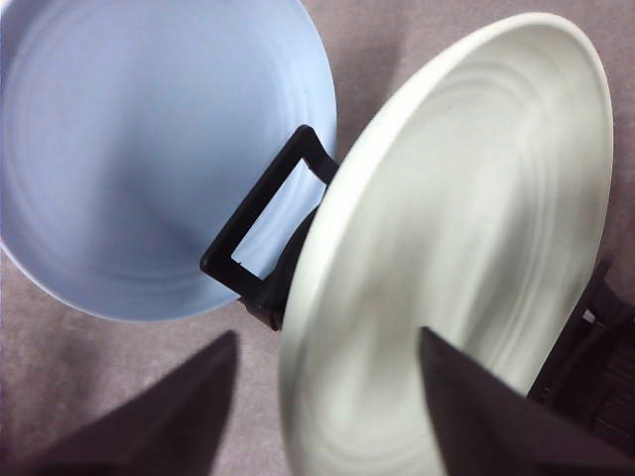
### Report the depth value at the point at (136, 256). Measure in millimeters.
252mm

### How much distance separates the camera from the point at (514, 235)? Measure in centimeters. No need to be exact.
22cm

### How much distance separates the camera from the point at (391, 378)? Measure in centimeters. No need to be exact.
17cm

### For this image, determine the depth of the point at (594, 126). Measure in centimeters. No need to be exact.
20cm

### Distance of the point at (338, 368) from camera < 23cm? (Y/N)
Y

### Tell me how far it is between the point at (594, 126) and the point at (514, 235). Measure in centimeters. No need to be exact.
6cm

